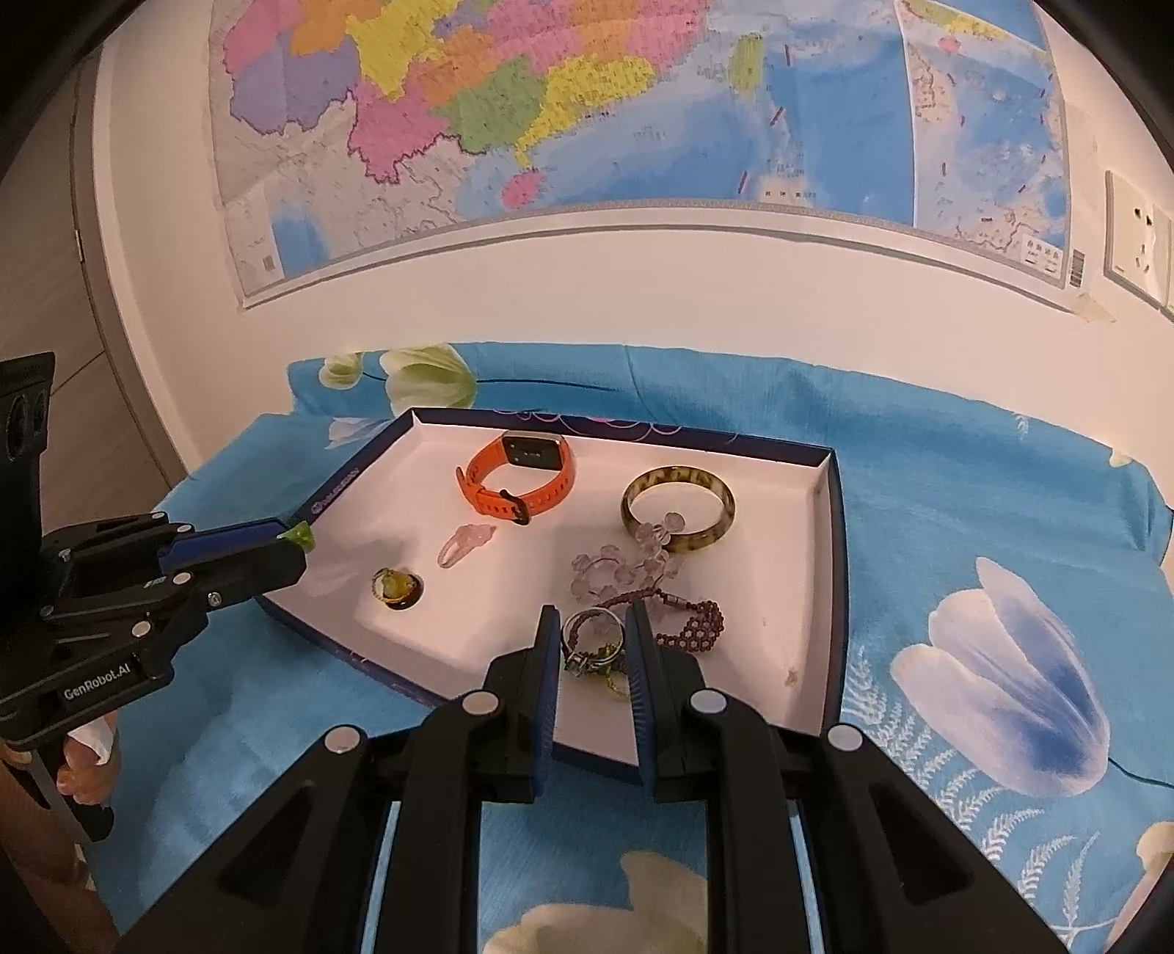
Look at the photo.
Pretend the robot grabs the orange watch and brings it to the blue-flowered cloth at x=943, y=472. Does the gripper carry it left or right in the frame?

Right

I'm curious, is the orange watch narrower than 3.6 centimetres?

Nope

